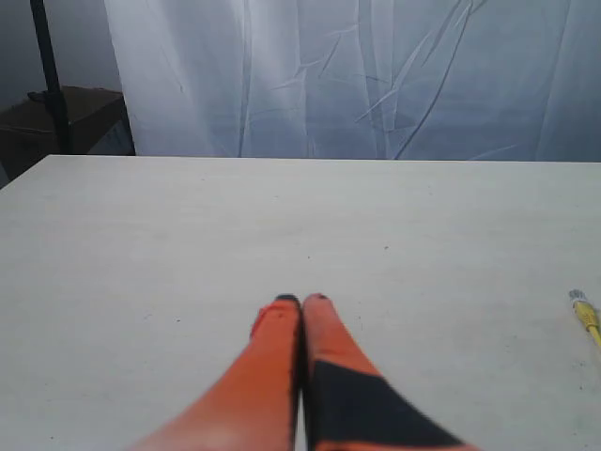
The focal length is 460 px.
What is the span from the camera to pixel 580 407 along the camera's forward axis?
318 millimetres

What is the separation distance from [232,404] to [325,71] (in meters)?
0.744

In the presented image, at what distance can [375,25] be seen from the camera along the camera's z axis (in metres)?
0.730

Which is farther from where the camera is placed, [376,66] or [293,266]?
[376,66]

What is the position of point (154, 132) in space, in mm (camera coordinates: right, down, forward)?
(-250, -126, 804)

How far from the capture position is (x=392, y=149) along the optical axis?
825 millimetres

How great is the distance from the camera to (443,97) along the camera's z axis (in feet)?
2.540

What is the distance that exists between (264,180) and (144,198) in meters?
0.157

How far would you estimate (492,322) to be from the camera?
1.282ft

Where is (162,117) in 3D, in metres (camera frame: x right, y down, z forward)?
(-0.233, -0.149, 0.793)

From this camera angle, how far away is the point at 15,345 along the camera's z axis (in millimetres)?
373

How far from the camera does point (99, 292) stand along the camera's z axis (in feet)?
1.407

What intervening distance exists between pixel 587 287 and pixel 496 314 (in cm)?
10.3

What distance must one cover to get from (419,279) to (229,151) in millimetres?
480

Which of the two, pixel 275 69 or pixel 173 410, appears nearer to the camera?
pixel 173 410

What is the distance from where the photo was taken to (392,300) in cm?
41.5

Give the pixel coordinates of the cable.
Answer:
[584, 313]
